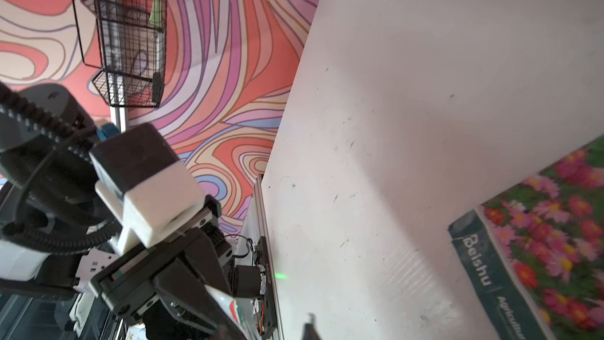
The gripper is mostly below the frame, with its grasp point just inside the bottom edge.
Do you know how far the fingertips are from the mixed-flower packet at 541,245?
14.2 centimeters
